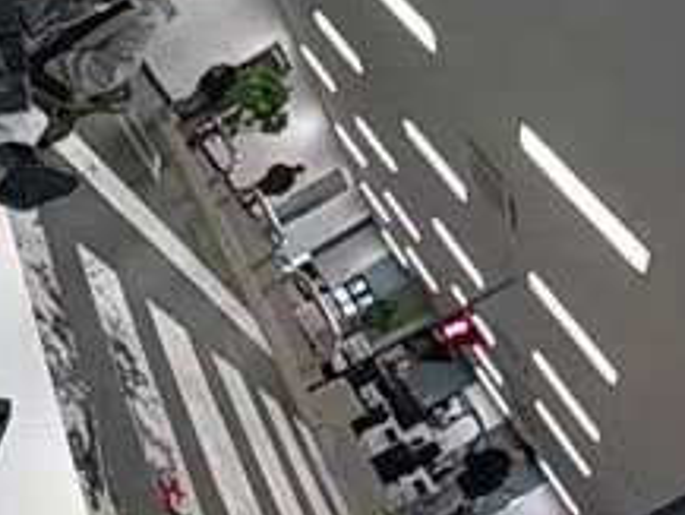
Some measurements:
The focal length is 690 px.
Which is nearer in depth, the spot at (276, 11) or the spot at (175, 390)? spot at (175, 390)
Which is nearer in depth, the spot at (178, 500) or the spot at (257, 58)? spot at (178, 500)
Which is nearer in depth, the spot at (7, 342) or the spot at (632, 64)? spot at (7, 342)
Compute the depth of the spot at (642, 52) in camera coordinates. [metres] 3.26
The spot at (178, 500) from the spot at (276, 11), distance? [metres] 5.40
